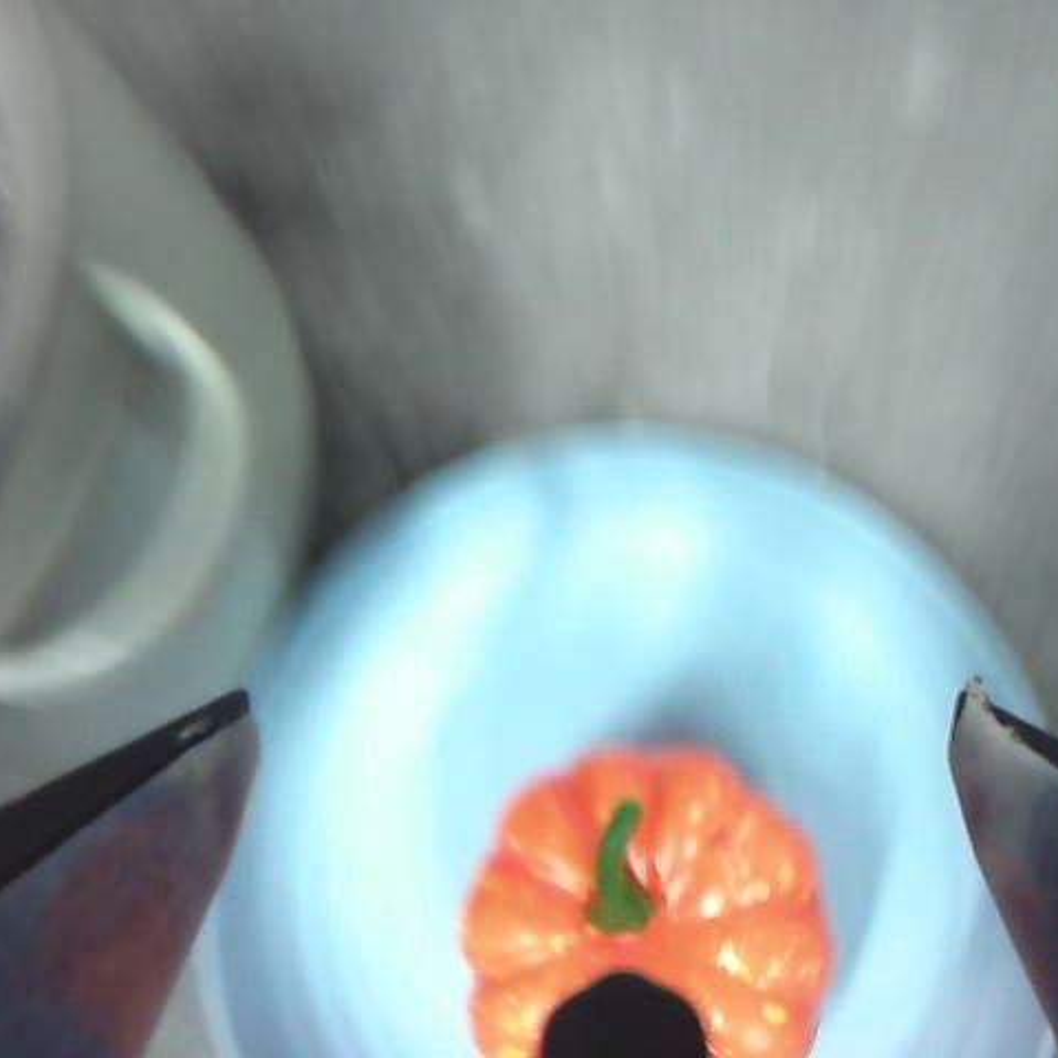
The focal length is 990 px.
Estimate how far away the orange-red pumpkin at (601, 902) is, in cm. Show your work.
Real size: about 7.2 cm
Endpoints: (468, 902), (823, 902)
Size in pixels = 823 - 468 = 355 px
Distance from the camera = focal length * real size / size in pixels = 990 * 7.2 / 355 = 20.1 cm
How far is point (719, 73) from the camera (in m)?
0.328
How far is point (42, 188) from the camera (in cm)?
16.5
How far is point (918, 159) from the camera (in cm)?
31.1
